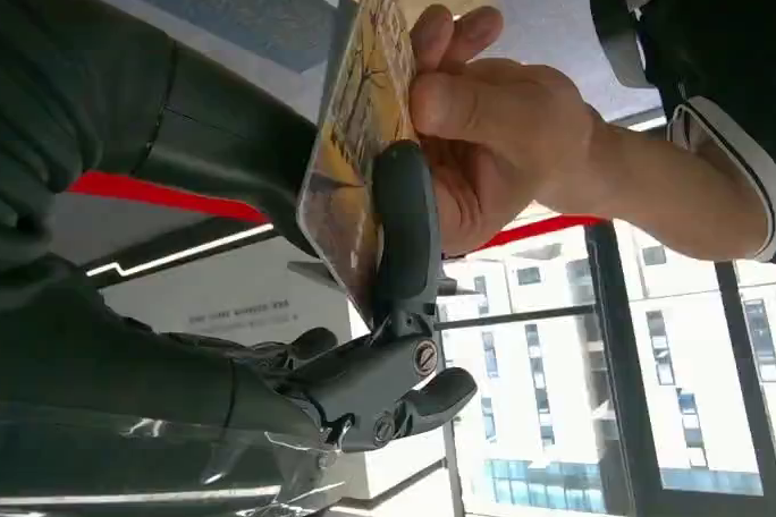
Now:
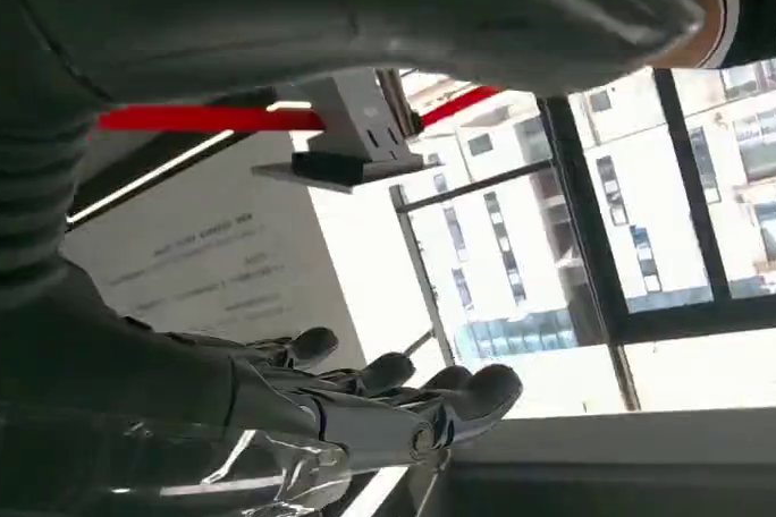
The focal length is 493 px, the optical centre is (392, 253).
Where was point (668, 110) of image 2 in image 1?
[725, 276]
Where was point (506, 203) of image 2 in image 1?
[546, 338]
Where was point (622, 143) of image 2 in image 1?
[672, 301]
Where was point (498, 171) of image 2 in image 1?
[543, 306]
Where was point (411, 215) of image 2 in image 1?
[445, 333]
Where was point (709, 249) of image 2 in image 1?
[760, 433]
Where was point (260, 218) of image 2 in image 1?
[294, 308]
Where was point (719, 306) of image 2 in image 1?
[769, 504]
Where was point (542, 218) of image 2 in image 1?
[583, 362]
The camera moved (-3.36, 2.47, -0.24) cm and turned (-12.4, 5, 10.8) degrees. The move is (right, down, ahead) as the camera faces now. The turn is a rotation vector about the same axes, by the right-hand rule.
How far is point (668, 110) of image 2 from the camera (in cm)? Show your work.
Same point in image 1: (725, 276)
Lens distortion: small
With the camera's turn undone = (725, 276) rotated by (12.4, -5, -10.8) degrees = (662, 113)
Parallax in x = 662 - 668 = -6 px, too small to triangulate
Depth ~ 297.4 cm
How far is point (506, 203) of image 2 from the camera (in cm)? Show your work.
Same point in image 1: (546, 338)
Lens distortion: small
With the camera's turn undone = (546, 338) rotated by (12.4, -5, -10.8) degrees = (502, 205)
Parallax in x = 502 - 506 = -4 px, too small to triangulate
Depth ~ 366.6 cm
